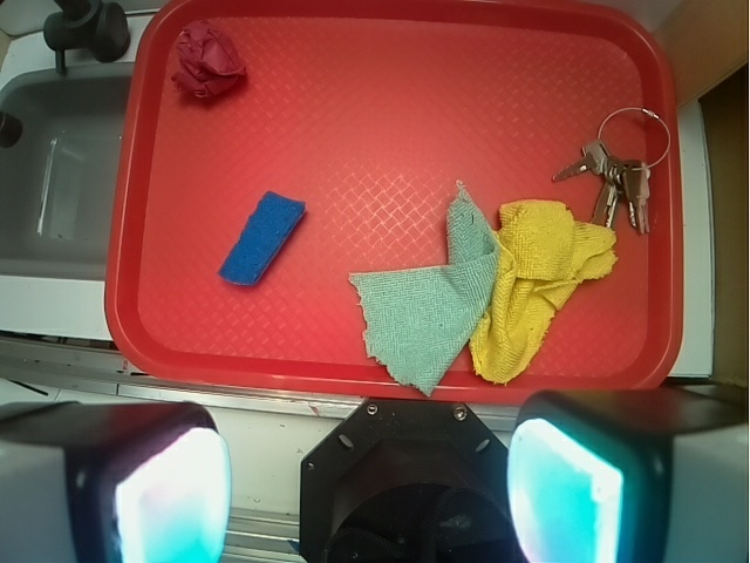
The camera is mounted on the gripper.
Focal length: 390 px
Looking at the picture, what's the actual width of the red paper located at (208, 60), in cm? 5.0 centimetres
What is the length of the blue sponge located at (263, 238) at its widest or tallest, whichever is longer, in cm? 6.9 centimetres
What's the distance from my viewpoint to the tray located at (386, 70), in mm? 285 millimetres
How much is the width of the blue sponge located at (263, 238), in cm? 2.9 centimetres
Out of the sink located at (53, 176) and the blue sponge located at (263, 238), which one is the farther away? The sink
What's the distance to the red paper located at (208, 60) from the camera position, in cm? 25.1 centimetres
